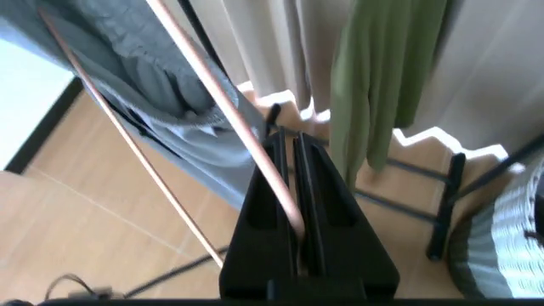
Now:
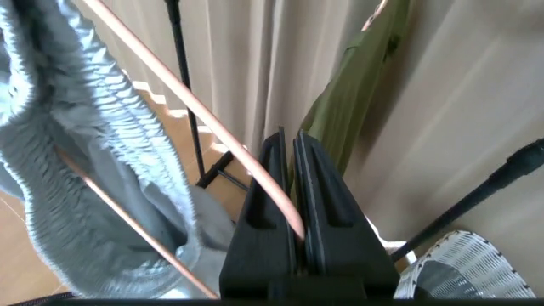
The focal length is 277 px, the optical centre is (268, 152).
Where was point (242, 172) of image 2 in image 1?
[296, 121]
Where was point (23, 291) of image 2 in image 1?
[144, 273]
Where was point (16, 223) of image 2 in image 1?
[116, 221]
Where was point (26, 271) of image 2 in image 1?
[140, 257]
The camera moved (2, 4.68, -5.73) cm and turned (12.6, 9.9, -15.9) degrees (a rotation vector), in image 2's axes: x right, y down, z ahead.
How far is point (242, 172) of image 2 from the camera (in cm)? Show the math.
Same point in image 1: (296, 121)
Lens distortion: small
Corrected for the turn = (296, 121) rotated by (-12.6, -9.9, 15.9) degrees = (247, 184)
Shift in y = 184 - 172 = 12 px
Pixels from centre = 184 - 152 = 32 px
Depth = (focal length × move down - pixels from centre × move ahead) / shift = (277 × 4.68 - 32 × (-5.73)) / 12 = (1296.36 - (-183.36)) / 12 = 1479.72 / 12 = 123.3 cm
